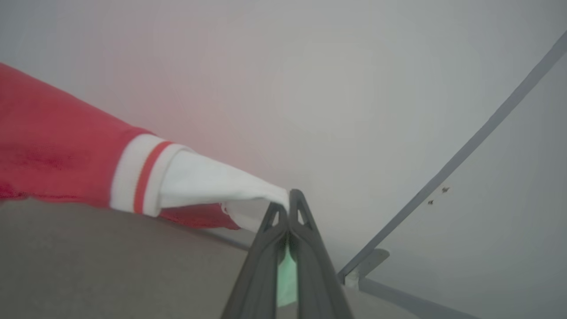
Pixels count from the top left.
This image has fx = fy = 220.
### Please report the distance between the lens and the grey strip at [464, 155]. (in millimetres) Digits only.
338

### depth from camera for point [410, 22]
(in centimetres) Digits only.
23.1

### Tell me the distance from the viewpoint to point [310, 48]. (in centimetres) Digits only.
25.9

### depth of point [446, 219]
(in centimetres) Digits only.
43.1

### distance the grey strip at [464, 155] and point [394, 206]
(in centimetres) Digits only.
13.4

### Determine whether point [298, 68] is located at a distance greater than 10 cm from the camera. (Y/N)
Y

